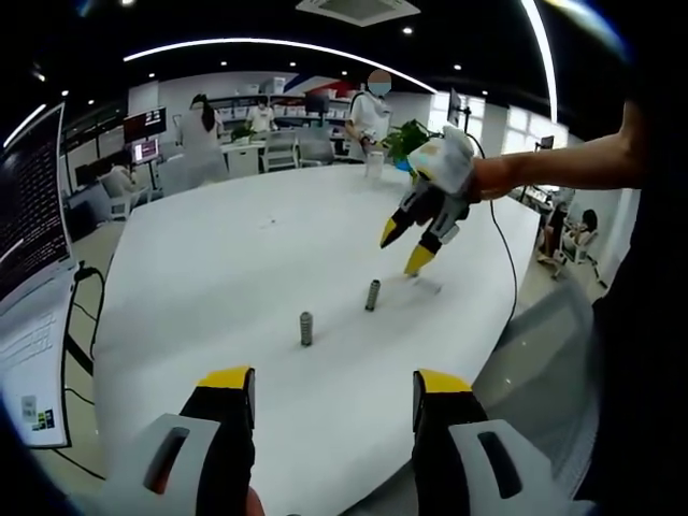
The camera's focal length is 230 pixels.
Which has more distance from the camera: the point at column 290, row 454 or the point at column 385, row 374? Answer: point at column 385, row 374
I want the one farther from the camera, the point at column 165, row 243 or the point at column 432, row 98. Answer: point at column 432, row 98
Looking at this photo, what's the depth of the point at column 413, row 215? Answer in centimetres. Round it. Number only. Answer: 32
